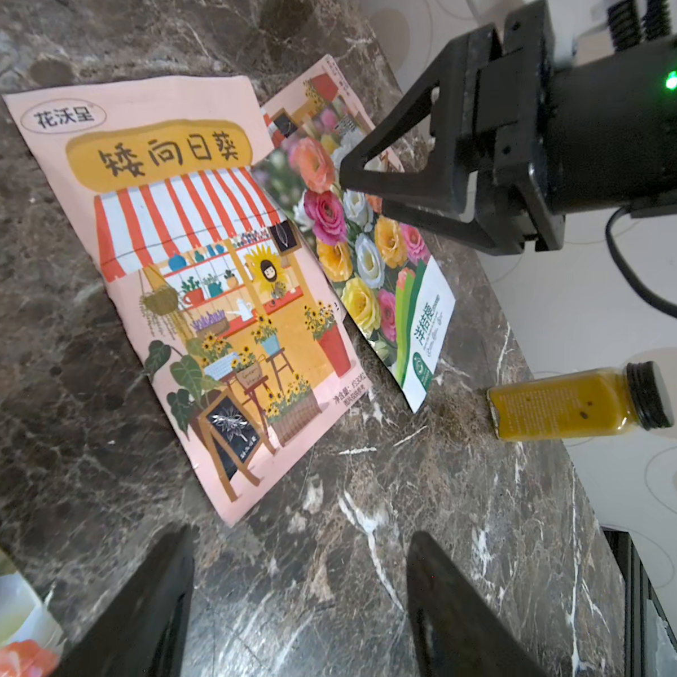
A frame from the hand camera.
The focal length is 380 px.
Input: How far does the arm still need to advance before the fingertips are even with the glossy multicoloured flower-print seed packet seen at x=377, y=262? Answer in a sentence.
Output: Moving straight along its axis, the tool tip reaches the level of the glossy multicoloured flower-print seed packet seen at x=377, y=262 after 0.186 meters.
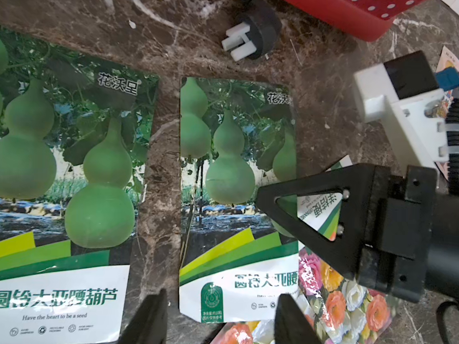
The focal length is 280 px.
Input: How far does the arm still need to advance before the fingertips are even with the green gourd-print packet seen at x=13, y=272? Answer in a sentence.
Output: Moving straight along its axis, the tool tip reaches the level of the green gourd-print packet seen at x=13, y=272 after 0.053 meters.
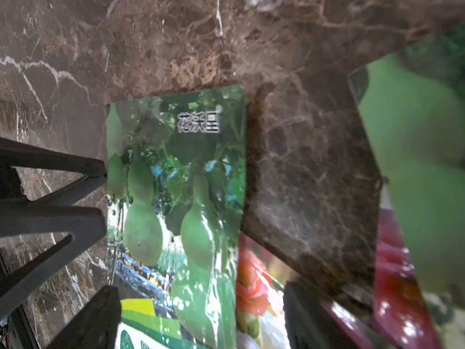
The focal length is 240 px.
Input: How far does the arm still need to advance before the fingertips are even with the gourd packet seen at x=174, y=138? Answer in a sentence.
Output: Moving straight along its axis, the tool tip reaches the level of the gourd packet seen at x=174, y=138 after 0.056 meters.
